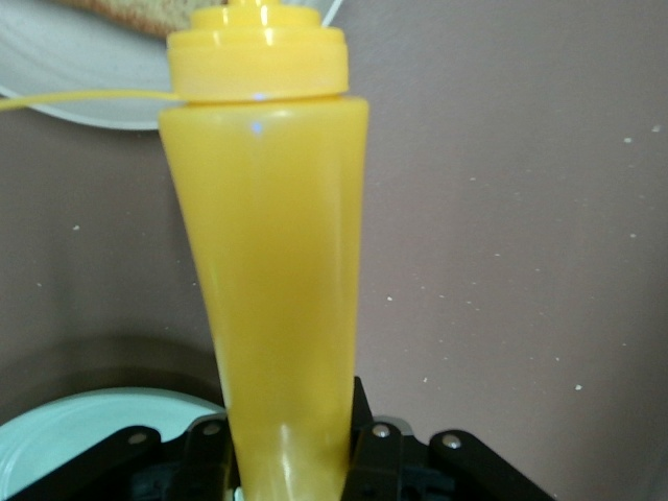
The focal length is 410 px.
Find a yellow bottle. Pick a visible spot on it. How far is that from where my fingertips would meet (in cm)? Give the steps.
Where the fingertips would meet: pixel (309, 399), depth ≈ 16.4 cm
Yellow bottle: pixel (265, 140), depth ≈ 6.7 cm
Forward = object depth - fingertip depth = 6.7 - 16.4 = -9.7 cm
Right of the fingertips ≈ -0.1 cm
Down from the fingertips ≈ -7.8 cm
Straight-line distance = √(forward² + right² + down²) = √((-9.7)² + (-0.1)² + (-7.8)²) = 12.4 cm
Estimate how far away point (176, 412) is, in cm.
23.3
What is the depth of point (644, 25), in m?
0.226
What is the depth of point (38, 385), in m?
0.228
